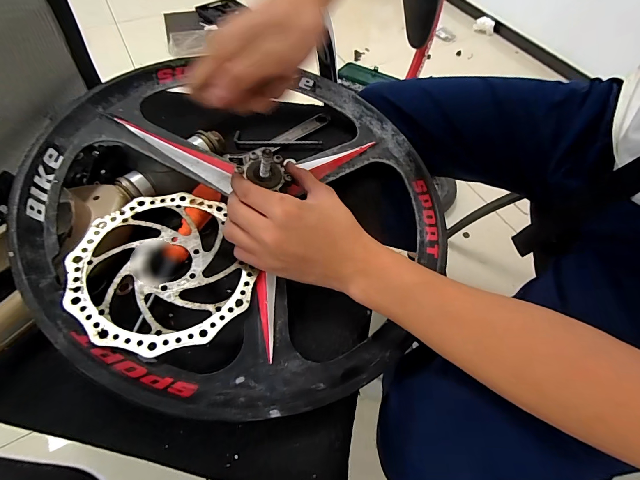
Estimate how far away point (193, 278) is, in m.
0.281
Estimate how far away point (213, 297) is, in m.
0.292
